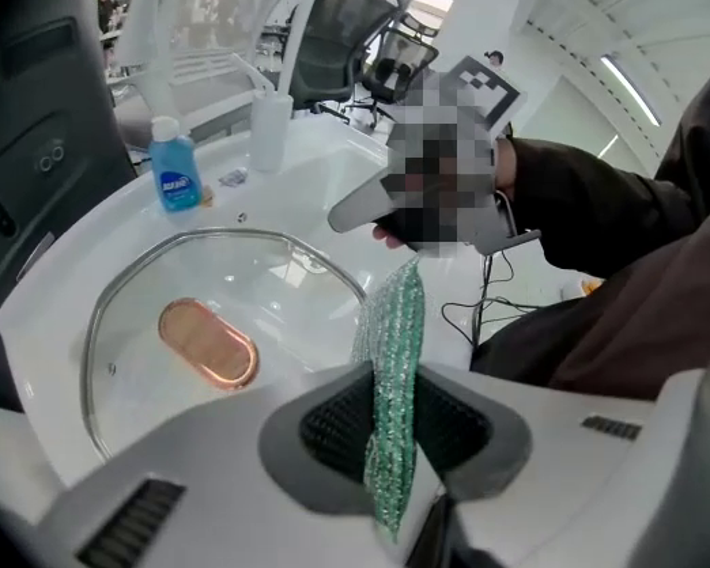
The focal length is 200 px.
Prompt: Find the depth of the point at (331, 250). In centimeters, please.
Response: About 45.5 centimeters

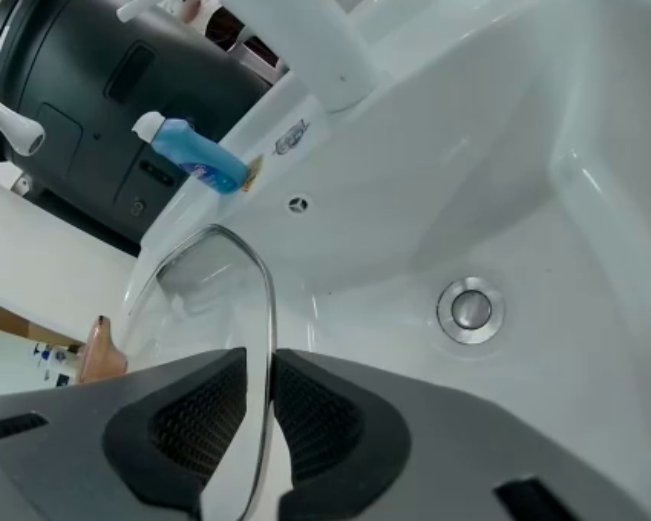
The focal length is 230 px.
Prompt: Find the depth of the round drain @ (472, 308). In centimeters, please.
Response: About 20.4 centimeters

